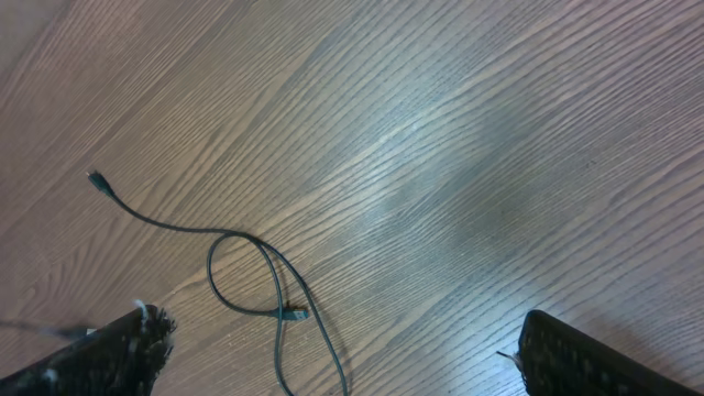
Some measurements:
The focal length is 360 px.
Depth of point 353,117 from the viewer? [metres] Just the number.
Answer: 0.369
Estimate the camera's range to point 55,169. [metres] Just the number.
Answer: 0.472
How far into the scene is point 26,207, counting from the camera? [metres] Just the number.
Answer: 0.490
How far is it from point 353,117 over to point 443,124? [metres] Just the number.
Answer: 0.091
which one is more distant point 191,39 or point 699,264
Answer: point 191,39
If I'm looking through this camera, how far away is point 187,220? [metres] Just the number.
Answer: 0.428
